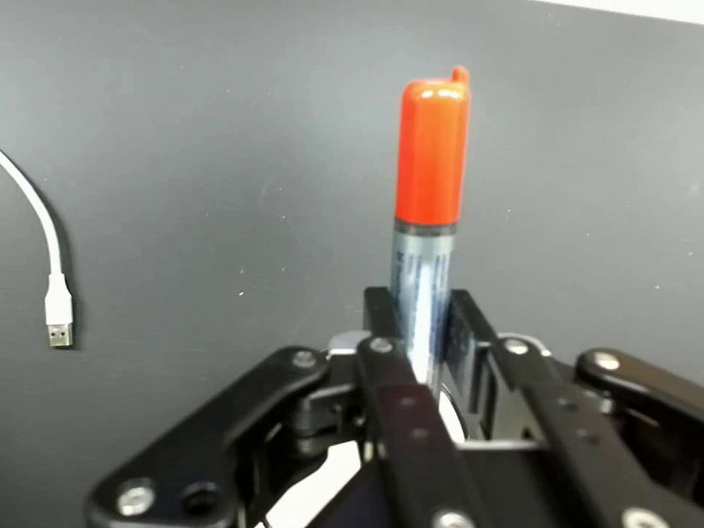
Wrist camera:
the point at <693, 150> compared to the point at <53, 114>, nearer	point at <53, 114>
camera distance the point at <460, 46> minus the point at <231, 304> (millimetres)	49
camera depth of the point at <545, 271> (millimetres)	349
